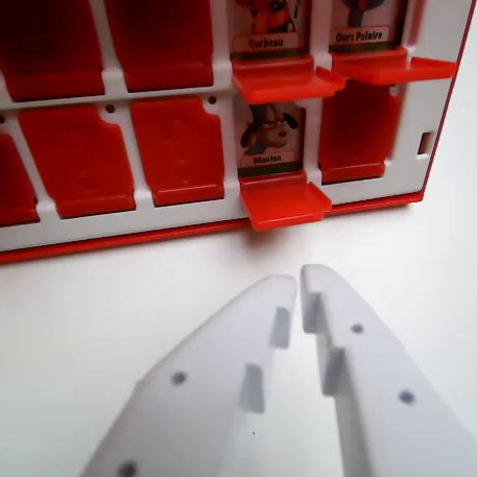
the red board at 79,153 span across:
27 mm
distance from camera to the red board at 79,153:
115 mm
